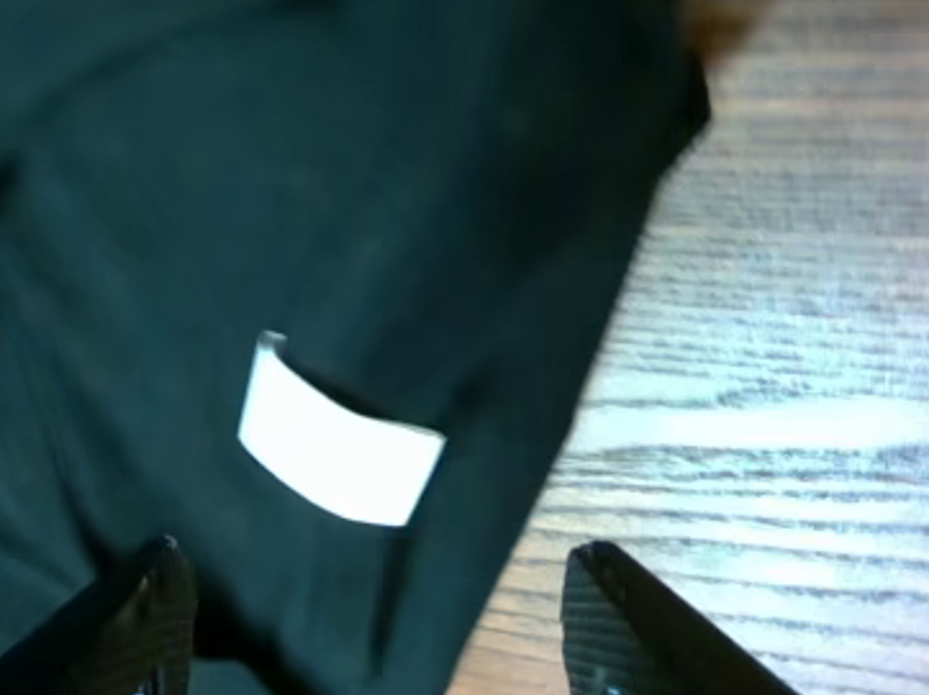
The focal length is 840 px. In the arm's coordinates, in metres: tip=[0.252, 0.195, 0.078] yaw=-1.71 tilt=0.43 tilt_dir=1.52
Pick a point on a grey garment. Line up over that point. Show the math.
Grey garment: at (232, 80)
Spot straight below the gripper: (553, 286)
Error right in the image ≈ -0.070 m
Error up in the image ≈ 0.034 m
Image right, in the arm's axes = (cos(yaw), sin(yaw)) = (cos(-1.71), sin(-1.71)) = (-0.139, -0.990)
Image up, in the arm's axes = (-sin(yaw), cos(yaw)) = (0.990, -0.139)
Move = error right × image right + error up × image up = -0.070 × (-0.139, -0.990) + 0.034 × (0.990, -0.139) = (0.043, 0.065) m
New position = tip + move = (0.252, 0.195) + (0.043, 0.065) = (0.295, 0.260) m
Distance to move = √(0.043² + 0.065²) = 0.078 m
Lined up to begin with (within 0.02 m)? 0.078 ≥ 0.02, so no
